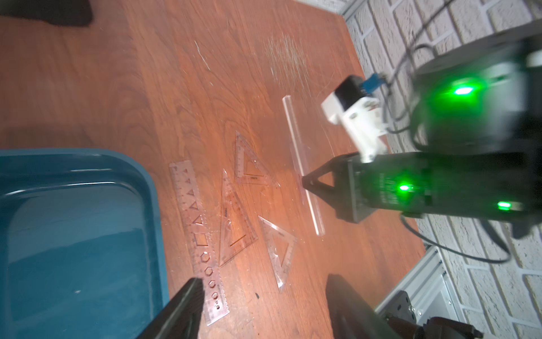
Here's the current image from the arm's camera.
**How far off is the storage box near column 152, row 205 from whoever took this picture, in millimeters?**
The storage box near column 152, row 205 sits about 196 mm away.

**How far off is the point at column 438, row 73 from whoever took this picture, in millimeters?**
The point at column 438, row 73 sits about 138 mm away.

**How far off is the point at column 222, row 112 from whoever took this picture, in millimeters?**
The point at column 222, row 112 sits about 323 mm away.

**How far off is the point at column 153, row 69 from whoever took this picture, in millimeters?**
The point at column 153, row 69 sits about 288 mm away.

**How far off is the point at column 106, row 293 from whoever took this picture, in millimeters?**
The point at column 106, row 293 sits about 206 mm away.

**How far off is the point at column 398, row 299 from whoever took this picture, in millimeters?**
The point at column 398, row 299 sits about 413 mm away.

